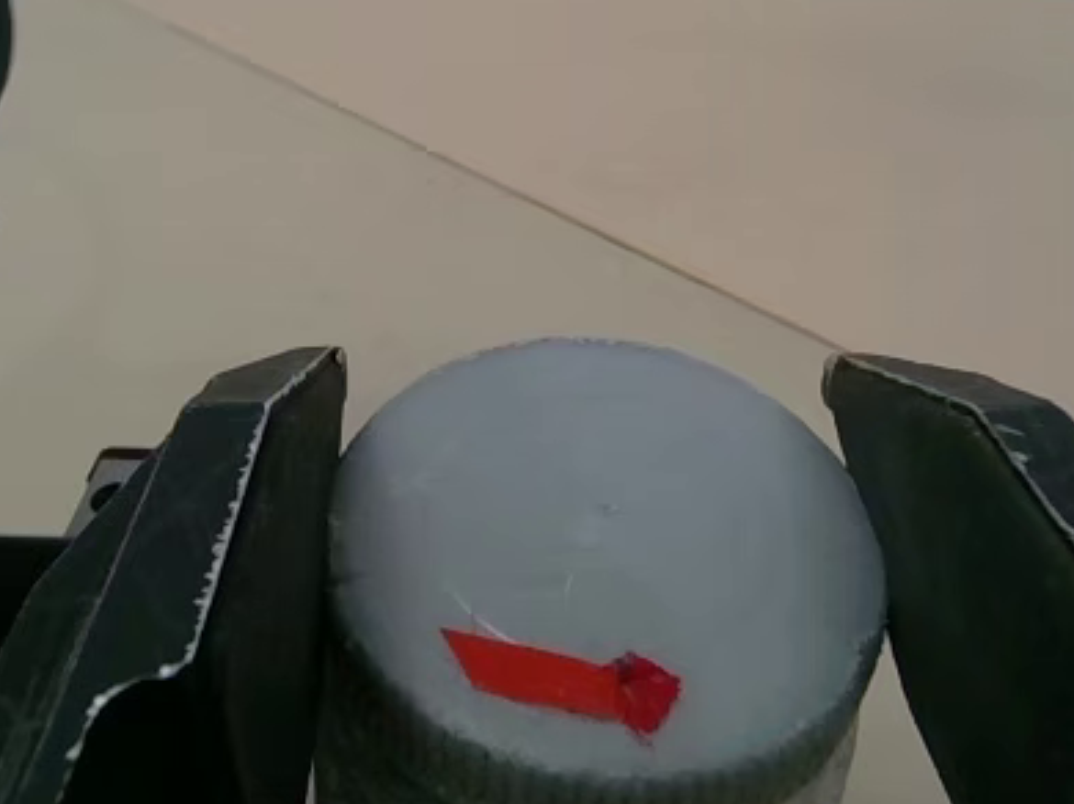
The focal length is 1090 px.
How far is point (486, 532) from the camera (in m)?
0.085
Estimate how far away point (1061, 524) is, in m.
0.065
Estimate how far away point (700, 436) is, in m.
0.094
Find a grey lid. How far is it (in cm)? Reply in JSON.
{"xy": [579, 496], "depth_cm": 8.8}
